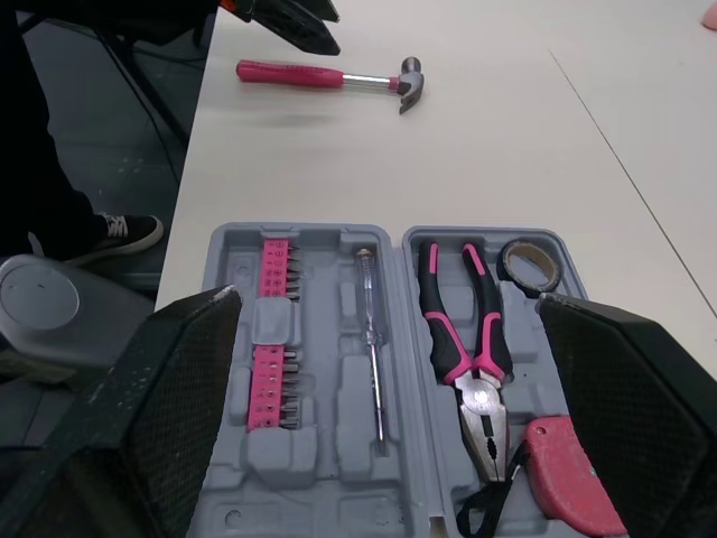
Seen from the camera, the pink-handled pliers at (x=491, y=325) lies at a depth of 26.6 centimeters.
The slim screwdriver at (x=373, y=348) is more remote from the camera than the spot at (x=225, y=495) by 4.8 centimeters.
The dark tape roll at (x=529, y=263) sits 31.0 centimeters from the camera.
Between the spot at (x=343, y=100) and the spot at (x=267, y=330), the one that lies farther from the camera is the spot at (x=343, y=100).
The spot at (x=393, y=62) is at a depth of 45.9 centimeters.
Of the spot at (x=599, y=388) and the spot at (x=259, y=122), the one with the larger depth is the spot at (x=259, y=122).
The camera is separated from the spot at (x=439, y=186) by 35.8 centimeters.
